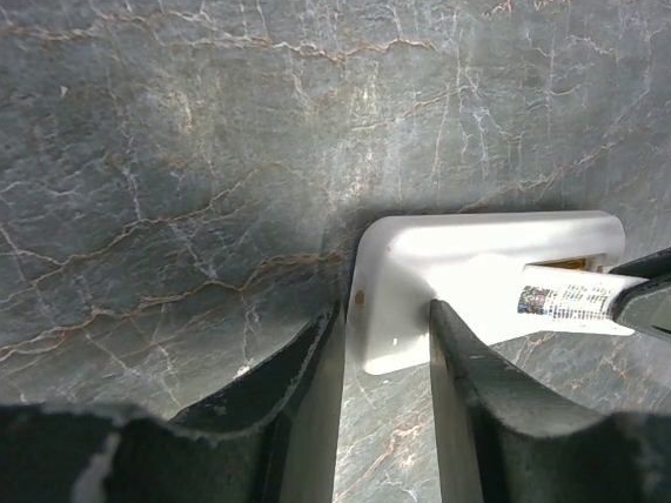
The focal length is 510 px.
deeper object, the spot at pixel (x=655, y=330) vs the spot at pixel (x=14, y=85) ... spot at pixel (x=655, y=330)
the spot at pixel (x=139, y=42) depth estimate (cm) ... 10.2
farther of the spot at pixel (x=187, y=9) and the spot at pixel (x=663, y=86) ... spot at pixel (x=663, y=86)
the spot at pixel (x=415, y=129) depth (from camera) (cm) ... 14.6
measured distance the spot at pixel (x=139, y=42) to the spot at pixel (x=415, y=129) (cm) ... 7.6
